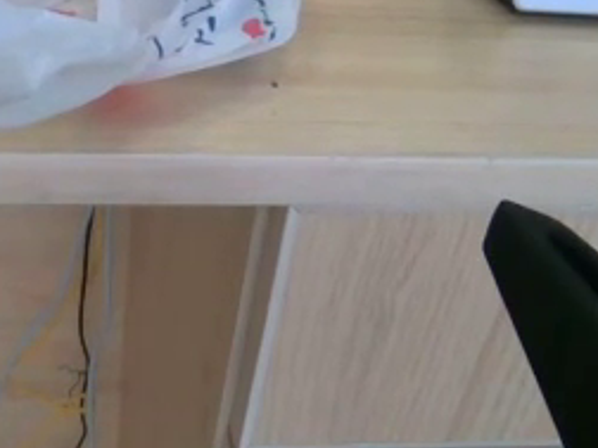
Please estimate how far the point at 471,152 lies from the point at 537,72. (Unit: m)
0.07
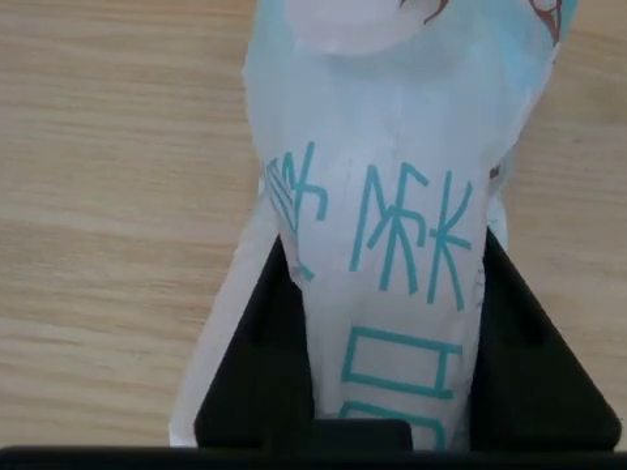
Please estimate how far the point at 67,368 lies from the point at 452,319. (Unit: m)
0.13
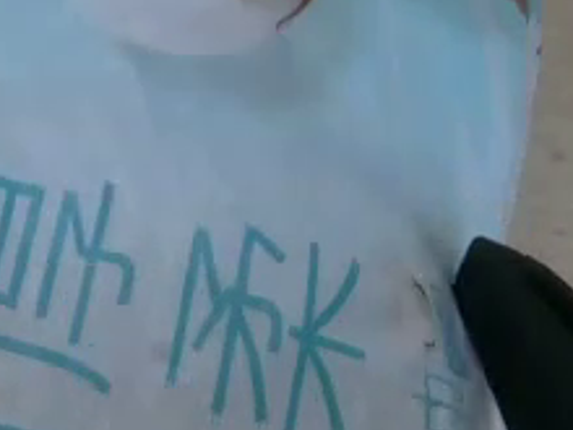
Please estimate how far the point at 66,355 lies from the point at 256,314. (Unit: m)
0.02
